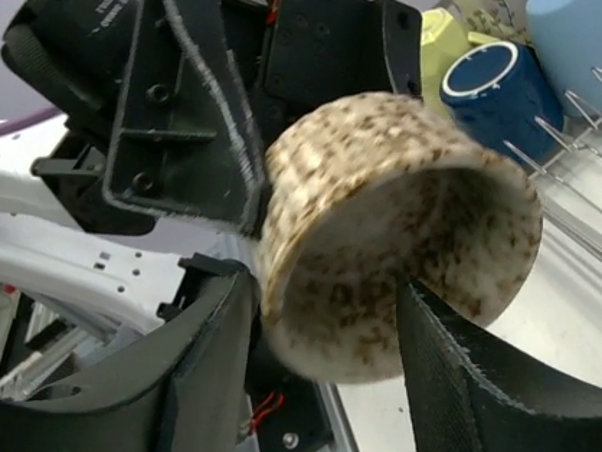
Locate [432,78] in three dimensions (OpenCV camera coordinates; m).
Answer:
(0.126, -0.141, 0.532)

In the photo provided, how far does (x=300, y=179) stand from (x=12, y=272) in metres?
0.402

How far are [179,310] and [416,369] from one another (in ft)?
1.173

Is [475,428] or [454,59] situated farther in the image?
[454,59]

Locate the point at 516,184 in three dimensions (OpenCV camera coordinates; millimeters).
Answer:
(47, -9, 121)

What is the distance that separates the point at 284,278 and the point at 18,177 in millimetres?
290

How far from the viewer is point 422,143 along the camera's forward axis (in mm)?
114

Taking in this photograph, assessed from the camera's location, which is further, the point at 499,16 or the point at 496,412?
the point at 499,16

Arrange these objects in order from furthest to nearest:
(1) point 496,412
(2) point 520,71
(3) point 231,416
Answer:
1. (2) point 520,71
2. (3) point 231,416
3. (1) point 496,412

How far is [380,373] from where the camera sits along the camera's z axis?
0.151 meters

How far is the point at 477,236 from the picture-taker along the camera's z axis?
0.145 m

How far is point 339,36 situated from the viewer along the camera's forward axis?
0.221m

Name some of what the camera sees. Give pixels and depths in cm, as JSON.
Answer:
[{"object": "light blue cup", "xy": [581, 35], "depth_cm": 44.1}, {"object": "navy cup", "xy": [501, 100], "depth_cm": 46.4}]

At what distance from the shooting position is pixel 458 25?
52.6 centimetres

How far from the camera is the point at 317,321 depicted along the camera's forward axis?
0.145 meters

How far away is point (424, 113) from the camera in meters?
0.130

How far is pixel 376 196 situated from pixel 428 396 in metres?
0.054

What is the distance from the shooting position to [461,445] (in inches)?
3.30
